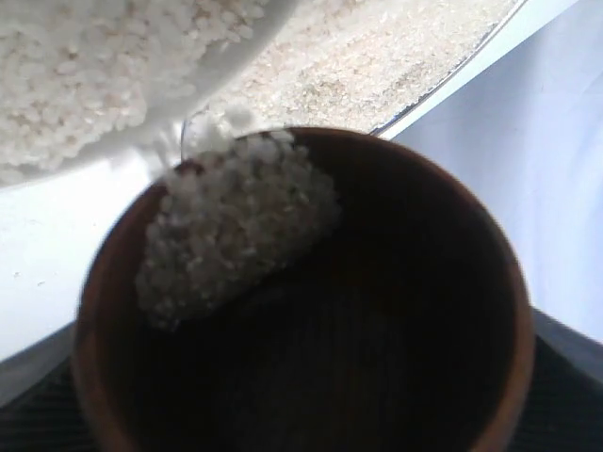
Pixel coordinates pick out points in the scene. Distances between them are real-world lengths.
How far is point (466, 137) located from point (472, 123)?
0.023 metres

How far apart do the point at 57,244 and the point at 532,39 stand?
708 millimetres

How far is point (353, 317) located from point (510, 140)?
26.14 inches

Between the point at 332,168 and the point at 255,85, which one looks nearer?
the point at 332,168

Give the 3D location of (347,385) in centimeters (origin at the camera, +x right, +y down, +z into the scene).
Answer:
(1.2, 4.6, 12.1)

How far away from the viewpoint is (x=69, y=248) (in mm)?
294

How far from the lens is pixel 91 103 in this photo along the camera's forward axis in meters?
0.112

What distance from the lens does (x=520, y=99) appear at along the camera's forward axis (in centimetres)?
70.5

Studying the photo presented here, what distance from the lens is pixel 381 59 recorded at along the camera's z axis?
0.843 feet

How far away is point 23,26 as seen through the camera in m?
0.090

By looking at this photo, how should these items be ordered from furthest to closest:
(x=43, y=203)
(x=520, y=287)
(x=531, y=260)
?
(x=531, y=260) → (x=43, y=203) → (x=520, y=287)

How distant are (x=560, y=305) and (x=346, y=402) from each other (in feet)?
2.211

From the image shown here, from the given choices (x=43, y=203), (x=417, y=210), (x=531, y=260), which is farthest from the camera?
(x=531, y=260)

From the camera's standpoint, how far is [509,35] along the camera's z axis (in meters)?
0.453

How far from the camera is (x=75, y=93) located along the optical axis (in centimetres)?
10.7

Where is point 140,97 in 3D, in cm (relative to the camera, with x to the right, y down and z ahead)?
(-4.1, -2.8, 12.0)

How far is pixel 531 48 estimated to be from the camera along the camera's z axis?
70.5 cm

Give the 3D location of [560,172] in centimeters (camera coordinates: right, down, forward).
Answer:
(38.3, -5.1, 69.4)

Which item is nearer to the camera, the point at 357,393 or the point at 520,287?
the point at 520,287

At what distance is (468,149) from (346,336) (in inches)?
25.70

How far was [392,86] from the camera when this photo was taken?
29.8cm

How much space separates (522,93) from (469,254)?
703mm

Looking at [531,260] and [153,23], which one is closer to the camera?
[153,23]
